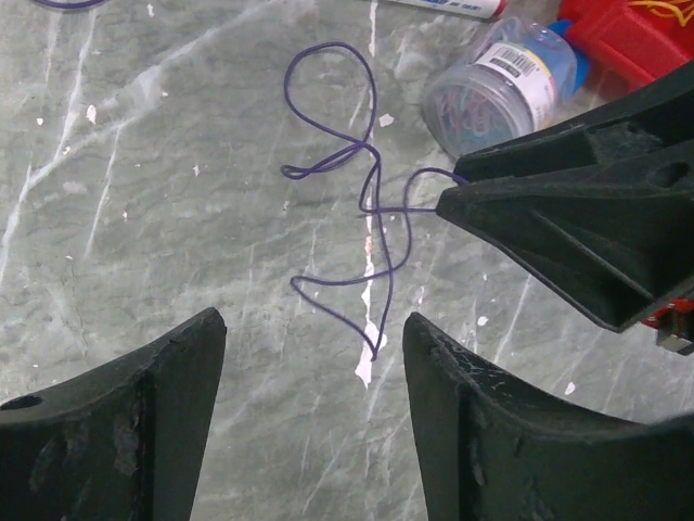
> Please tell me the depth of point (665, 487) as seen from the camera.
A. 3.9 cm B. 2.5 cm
A
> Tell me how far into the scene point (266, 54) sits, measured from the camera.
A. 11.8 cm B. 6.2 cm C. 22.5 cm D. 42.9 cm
C
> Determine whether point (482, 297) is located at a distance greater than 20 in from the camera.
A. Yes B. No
B
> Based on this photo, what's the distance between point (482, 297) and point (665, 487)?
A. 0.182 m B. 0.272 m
B
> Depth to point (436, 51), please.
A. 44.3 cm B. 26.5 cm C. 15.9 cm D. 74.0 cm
B
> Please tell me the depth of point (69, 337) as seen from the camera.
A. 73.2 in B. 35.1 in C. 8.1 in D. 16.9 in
C
